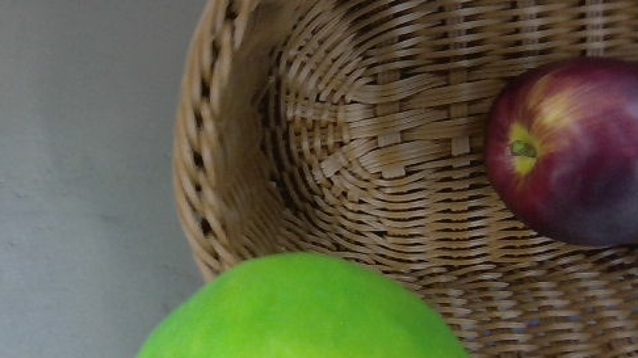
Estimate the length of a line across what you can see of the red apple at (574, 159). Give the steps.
Physical size ≈ 7.6 cm
Endpoints: (574, 59), (574, 243)
Size in the image = 243 - 59 = 184 px
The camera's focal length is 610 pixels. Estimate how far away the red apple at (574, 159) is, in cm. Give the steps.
Depth = focal length · physical size / size in the image = 610 · 7.6 / 184 = 25.2 cm
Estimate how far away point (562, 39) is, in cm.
28.4
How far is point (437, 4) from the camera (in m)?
0.275
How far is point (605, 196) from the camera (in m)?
0.237
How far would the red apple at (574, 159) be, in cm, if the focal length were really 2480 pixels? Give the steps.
Depth = focal length · physical size / size in the image = 2480 · 7.6 / 184 = 102.4 cm
